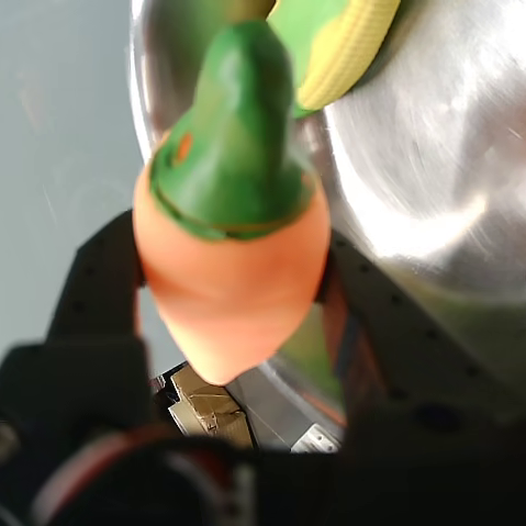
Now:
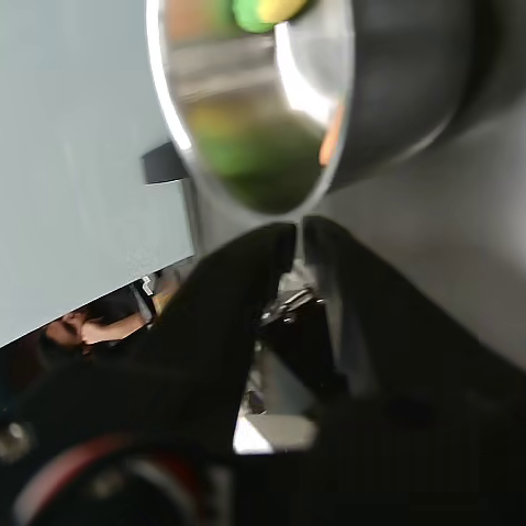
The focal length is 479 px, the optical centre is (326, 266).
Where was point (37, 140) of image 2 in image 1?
[16, 240]
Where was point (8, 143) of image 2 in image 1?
out of view
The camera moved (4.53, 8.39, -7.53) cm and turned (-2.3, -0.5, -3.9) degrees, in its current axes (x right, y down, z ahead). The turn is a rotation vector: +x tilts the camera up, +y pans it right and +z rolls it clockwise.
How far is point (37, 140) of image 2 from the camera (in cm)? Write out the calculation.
Same point in image 1: (16, 240)
Lens distortion: too large to triangulate
Estimated depth ≈ 42.5 cm
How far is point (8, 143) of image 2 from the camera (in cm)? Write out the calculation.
Same point in image 1: out of view, so can't triangulate
Estimated depth ≈ 40.2 cm
